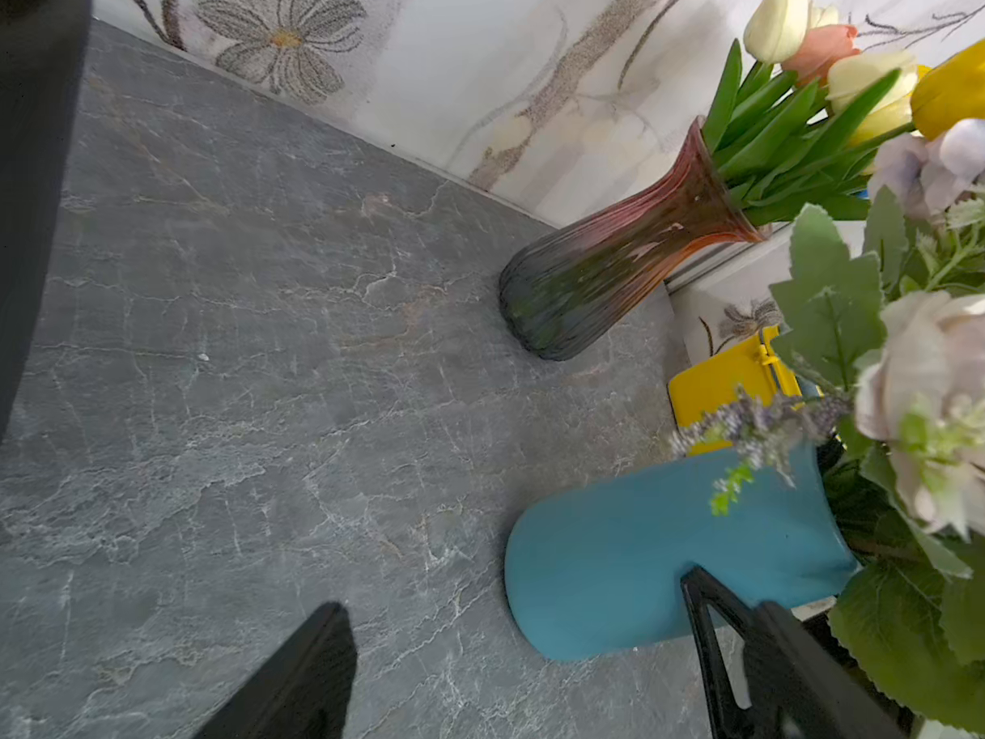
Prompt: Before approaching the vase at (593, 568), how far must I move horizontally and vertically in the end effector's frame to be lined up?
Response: Right: 2.9 cm, down: 16.3 cm

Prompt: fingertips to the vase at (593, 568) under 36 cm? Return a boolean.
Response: True

